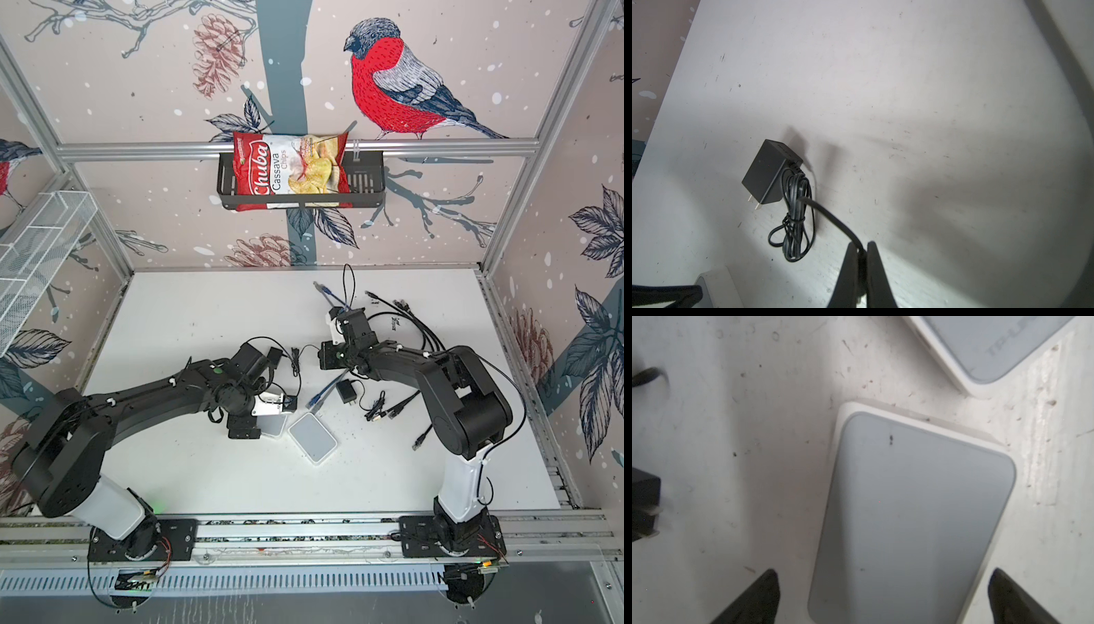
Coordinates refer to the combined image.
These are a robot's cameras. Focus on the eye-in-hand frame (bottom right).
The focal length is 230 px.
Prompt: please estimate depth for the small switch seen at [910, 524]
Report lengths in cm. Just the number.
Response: 9.1

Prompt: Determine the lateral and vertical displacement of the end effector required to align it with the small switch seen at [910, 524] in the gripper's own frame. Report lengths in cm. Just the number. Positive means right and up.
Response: (1.2, 2.1)

